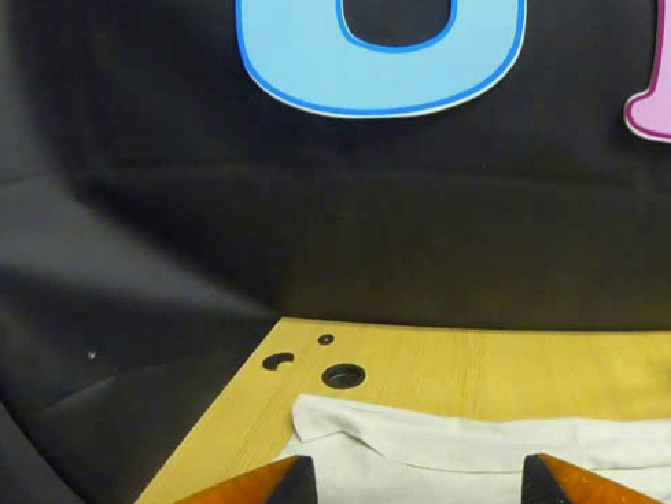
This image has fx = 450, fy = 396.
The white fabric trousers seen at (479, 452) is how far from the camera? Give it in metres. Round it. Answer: 0.36 m
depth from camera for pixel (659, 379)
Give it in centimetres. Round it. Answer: 42 cm
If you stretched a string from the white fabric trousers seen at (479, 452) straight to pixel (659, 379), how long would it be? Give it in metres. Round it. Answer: 0.28 m
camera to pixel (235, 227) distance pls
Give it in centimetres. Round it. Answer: 56 cm
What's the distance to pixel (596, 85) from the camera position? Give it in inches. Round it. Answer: 14 in
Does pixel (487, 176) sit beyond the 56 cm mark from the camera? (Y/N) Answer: N
